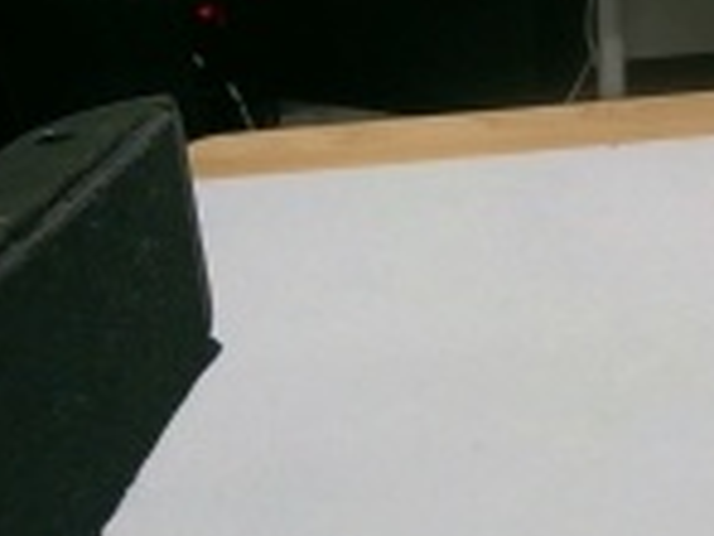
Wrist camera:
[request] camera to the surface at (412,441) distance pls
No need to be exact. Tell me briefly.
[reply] 289 millimeters, roughly.
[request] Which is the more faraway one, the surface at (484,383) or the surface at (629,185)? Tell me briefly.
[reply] The farther one is the surface at (629,185).
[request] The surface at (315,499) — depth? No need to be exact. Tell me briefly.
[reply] I'd estimate 275 millimeters.
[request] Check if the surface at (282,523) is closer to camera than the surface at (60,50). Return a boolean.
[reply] True
